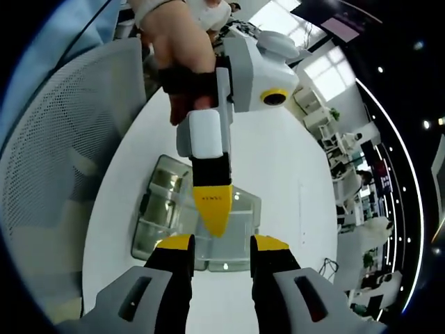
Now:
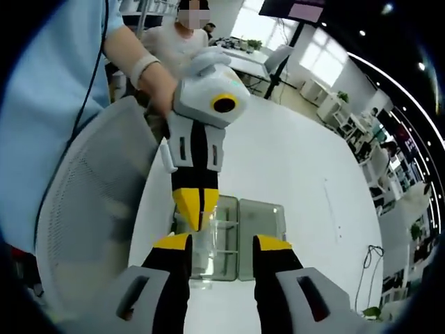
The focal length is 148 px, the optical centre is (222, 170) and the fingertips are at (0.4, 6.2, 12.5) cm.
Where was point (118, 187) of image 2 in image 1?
[89, 138]
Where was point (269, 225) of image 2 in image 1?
[244, 215]
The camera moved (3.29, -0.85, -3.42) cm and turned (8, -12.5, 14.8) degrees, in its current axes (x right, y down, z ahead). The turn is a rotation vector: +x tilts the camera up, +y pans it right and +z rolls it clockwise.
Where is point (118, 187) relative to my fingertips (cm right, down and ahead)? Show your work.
Same point in image 1: (89, 138)
Lens distortion: too large to triangulate
Estimated depth ≈ 25.1 cm
Right of the camera ≈ -21.7 cm
Down from the camera ≈ 3.5 cm
From the fingertips = (right, down, depth) - fingertips = (-21.7, 3.5, 25.1) - (0.4, 6.2, 12.5) = (-22.1, -2.7, 12.6) cm
Between the fingers? no
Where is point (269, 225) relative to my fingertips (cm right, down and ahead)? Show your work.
Same point in image 1: (244, 215)
Lens distortion: too large to triangulate
Estimated depth ≈ 29.5 cm
Right of the camera ≈ 10.2 cm
Down from the camera ≈ 11.9 cm
From the fingertips = (right, down, depth) - fingertips = (10.2, 11.9, 29.5) - (0.4, 6.2, 12.5) = (9.8, 5.7, 17.0) cm
Between the fingers? no
